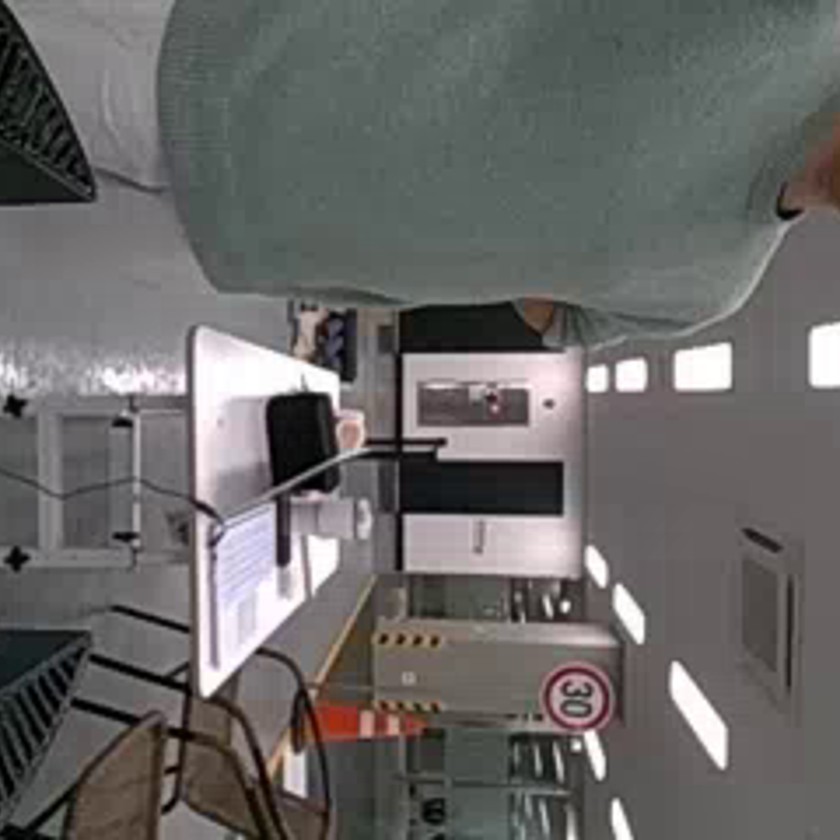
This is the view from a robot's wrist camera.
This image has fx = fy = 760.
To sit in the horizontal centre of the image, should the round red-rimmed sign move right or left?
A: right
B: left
B
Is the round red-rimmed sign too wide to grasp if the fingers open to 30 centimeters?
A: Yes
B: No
A
